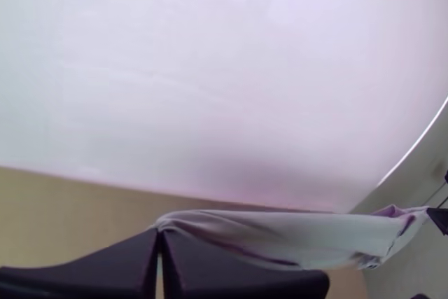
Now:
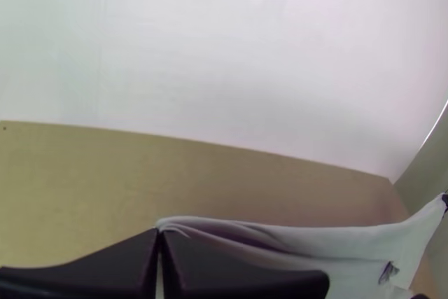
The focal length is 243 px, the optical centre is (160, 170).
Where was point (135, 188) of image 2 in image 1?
[67, 241]
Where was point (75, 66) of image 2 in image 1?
[15, 121]
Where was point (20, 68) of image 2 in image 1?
out of view
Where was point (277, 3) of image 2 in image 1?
[225, 62]
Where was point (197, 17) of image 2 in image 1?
[132, 80]
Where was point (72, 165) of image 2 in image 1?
[15, 215]
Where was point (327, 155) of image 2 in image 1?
[269, 196]
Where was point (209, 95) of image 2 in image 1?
[143, 150]
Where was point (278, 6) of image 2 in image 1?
[226, 66]
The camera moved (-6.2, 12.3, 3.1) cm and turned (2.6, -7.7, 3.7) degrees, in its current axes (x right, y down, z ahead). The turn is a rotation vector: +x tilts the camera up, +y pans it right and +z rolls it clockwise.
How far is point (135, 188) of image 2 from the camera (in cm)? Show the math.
Match in image 1: (67, 241)
Lens distortion: too large to triangulate
Estimated depth ≈ 36.8 cm
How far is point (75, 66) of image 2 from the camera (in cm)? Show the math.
Match in image 1: (15, 121)
Lens distortion: too large to triangulate
Estimated depth ≈ 37.0 cm
